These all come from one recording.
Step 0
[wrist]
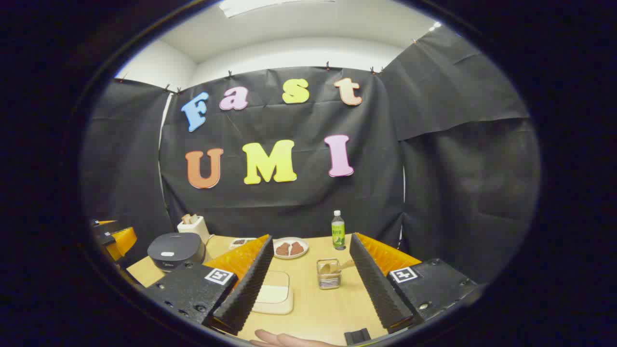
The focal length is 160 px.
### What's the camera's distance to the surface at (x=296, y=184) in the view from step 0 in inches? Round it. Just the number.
39

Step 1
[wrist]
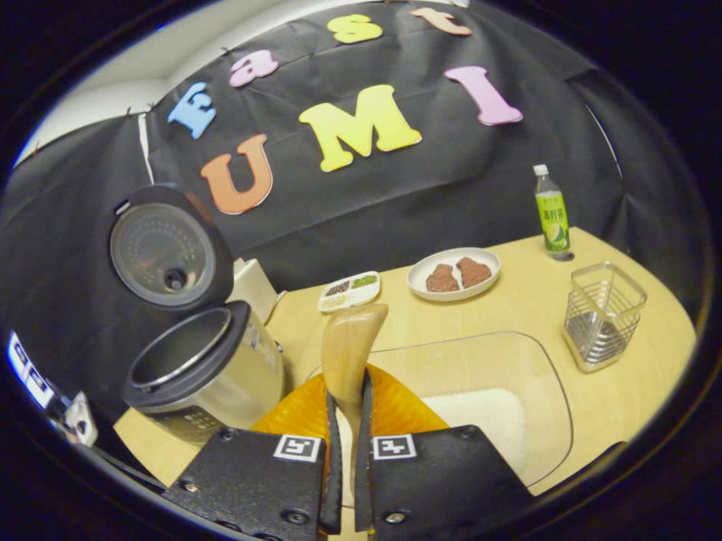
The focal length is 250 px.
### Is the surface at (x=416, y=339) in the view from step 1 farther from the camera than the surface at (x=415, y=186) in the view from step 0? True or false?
false

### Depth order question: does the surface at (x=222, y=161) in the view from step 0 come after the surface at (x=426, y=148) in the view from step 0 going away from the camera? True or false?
true

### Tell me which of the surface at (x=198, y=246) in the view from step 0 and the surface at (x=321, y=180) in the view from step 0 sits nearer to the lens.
surface at (x=198, y=246) in the view from step 0

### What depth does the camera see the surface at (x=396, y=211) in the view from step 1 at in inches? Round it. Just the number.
29

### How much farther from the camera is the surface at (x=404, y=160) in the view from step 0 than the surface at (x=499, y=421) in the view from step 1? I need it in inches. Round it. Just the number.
31

